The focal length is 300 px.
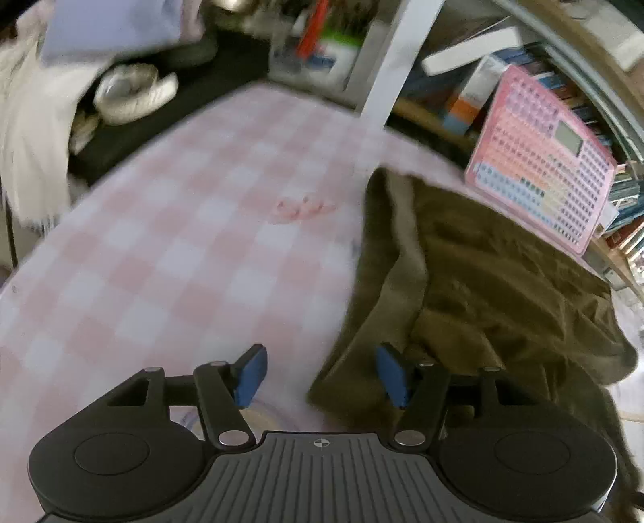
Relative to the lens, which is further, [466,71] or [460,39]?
[466,71]

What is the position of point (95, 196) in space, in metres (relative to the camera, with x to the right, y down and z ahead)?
(-0.190, -0.068, 0.192)

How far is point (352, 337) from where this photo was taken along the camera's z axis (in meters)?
0.188

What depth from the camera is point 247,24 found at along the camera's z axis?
373mm

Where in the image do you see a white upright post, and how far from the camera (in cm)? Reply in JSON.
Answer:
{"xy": [386, 68], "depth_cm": 34.0}

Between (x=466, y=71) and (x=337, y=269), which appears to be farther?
(x=466, y=71)

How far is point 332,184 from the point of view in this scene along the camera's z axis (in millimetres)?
283

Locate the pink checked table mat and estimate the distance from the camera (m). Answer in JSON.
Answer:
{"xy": [181, 262], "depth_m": 0.187}

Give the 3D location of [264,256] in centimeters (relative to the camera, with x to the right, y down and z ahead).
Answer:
(-4.1, -1.5, 21.0)

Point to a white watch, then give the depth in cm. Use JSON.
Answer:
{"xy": [133, 93], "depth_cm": 22.6}

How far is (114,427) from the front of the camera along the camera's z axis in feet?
0.178

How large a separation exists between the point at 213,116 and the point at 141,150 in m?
0.104

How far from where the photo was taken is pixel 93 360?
0.432 ft

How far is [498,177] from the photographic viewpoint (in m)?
0.374

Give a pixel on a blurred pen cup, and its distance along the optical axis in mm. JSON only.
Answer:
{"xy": [322, 48], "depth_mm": 383}

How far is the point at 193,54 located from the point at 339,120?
0.718ft

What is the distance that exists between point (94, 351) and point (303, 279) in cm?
14.7

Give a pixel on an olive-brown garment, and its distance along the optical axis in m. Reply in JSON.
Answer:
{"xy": [502, 281], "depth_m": 0.226}

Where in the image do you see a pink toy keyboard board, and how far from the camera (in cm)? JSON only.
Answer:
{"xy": [543, 160], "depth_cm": 35.4}

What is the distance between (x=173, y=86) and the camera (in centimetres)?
23.1

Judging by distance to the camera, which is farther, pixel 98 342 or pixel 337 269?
pixel 337 269

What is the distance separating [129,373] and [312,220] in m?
0.179

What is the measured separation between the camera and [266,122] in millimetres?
322
